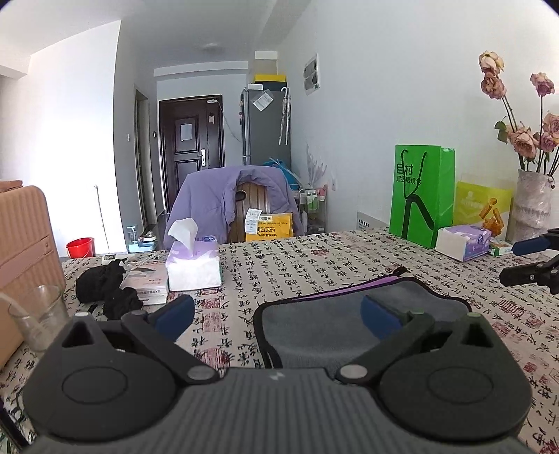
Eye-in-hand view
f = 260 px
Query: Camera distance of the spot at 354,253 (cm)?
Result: 62.1 cm
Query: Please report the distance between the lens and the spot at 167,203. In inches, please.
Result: 172.8 in
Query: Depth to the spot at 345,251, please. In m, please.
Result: 0.636 m
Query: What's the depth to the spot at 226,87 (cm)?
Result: 424.5 cm
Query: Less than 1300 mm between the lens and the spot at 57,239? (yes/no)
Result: no
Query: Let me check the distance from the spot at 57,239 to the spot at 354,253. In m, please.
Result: 3.211 m
